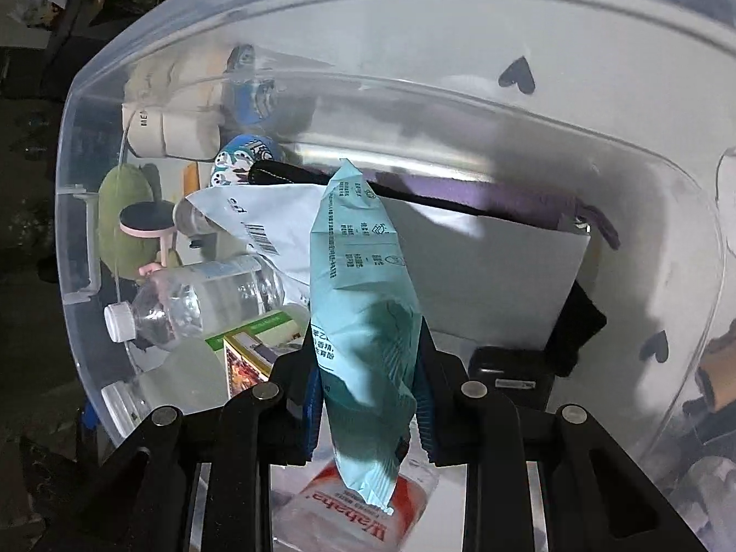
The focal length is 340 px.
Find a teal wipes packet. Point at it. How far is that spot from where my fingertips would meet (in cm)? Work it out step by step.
Where the fingertips would meet: pixel (370, 333), depth ≈ 12.9 cm
Teal wipes packet: pixel (365, 305), depth ≈ 8.8 cm
Forward = object depth - fingertip depth = 8.8 - 12.9 = -4.1 cm
Right of the fingertips ≈ -0.2 cm
Down from the fingertips ≈ -2.0 cm
Total distance = sqrt(forward^2 + right^2 + down^2) = sqrt((-4.1)^2 + (-0.2)^2 + (-2.0)^2) = 4.6 cm
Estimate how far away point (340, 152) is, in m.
0.292
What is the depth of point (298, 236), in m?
0.250
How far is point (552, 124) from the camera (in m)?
0.204
